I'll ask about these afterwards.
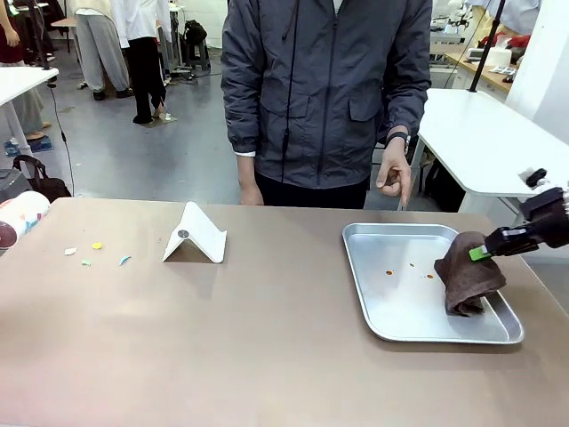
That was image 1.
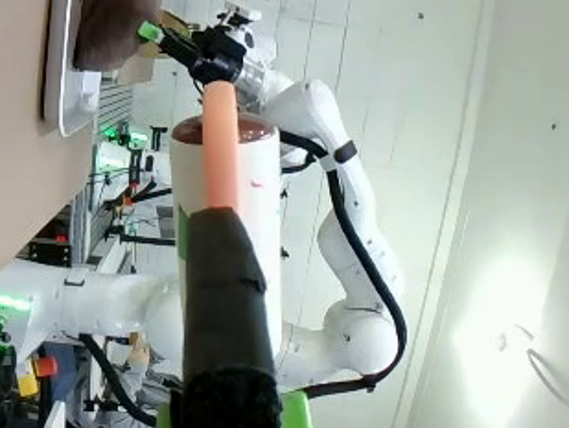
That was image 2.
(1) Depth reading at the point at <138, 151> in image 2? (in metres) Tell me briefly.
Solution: It's about 2.47 m away.
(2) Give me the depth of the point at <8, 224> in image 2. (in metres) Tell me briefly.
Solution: It's 0.73 m away.
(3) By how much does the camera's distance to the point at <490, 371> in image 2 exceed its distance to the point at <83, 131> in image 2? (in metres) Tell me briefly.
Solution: 2.43 m behind.
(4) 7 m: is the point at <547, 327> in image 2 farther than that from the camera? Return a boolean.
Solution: false
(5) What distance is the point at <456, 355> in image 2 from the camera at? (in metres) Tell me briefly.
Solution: Somewhere near 4.12 m.
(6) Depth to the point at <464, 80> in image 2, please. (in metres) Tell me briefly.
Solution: 4.36 m, roughly.
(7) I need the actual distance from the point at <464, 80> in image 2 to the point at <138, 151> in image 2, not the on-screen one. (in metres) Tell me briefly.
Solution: Somewhere around 2.68 m.
